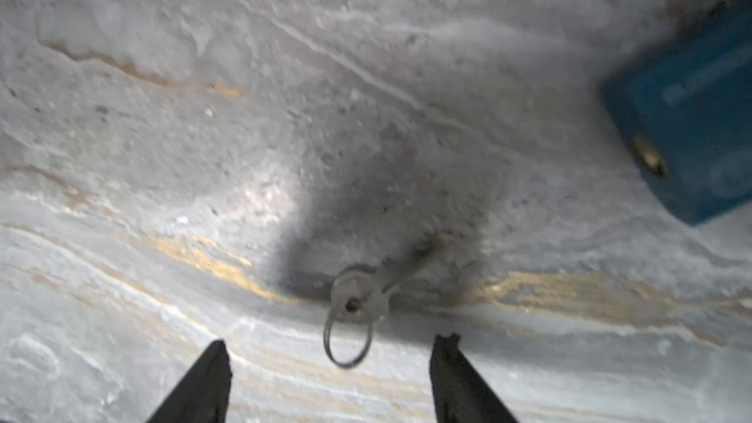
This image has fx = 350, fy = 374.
- Always grabbing the leftmost remaining item in view, which of the small silver key near (x=380, y=285) or the blue padlock near (x=731, y=102) gets picked second?
- the blue padlock
- Suppose the blue padlock near (x=731, y=102) moved straight down the image without any sideways drift. Would it end up in the right half of the frame?
- yes
- Applying a synthetic depth-of-field filter focused right near the lens, which would lose less detail, the small silver key near (x=380, y=285) or the blue padlock near (x=731, y=102)?
- the blue padlock
- If the camera focused exactly on the blue padlock near (x=731, y=102), would the small silver key near (x=380, y=285) be blurred because it lies behind the focus or in front of the focus?
- behind the focus
